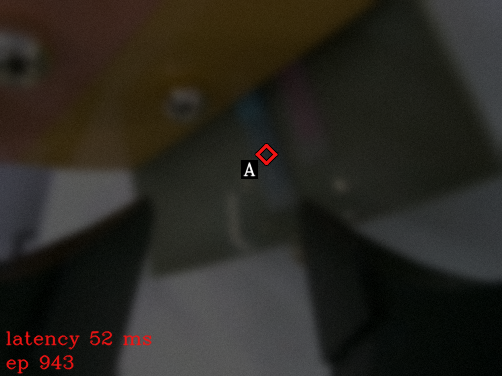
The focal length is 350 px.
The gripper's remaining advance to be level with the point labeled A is 89 mm.
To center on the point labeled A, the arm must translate right.
